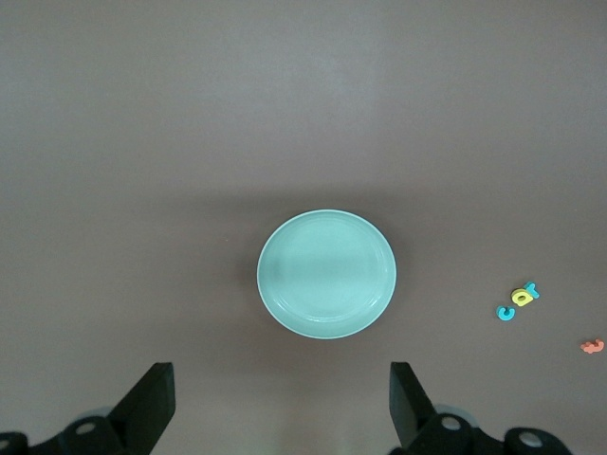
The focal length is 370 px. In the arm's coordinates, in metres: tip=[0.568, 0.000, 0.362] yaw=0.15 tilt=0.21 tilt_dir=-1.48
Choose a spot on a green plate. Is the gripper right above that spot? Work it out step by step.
Green plate: pixel (327, 264)
Spot straight below the gripper: (301, 197)
Offset right in the picture ~ 0.036 m
Offset up in the picture ~ -0.099 m
Picture right, in the arm's axes = (cos(yaw), sin(yaw)) = (cos(0.15), sin(0.15)) = (0.989, 0.149)
Picture up, in the arm's axes = (-sin(yaw), cos(yaw)) = (-0.149, 0.989)
Move = offset right * picture right + offset up * picture up = 0.036 * (0.989, 0.149) + (-0.099) * (-0.149, 0.989) = (0.050, -0.093) m
New position = tip + move = (0.568, 0.000) + (0.050, -0.093) = (0.618, -0.093) m
Distance to move = sqrt(0.050**2 + (-0.093)**2) = 0.106 m
Lined up (within 0.02 m)? 0.106 >= 0.02, so no
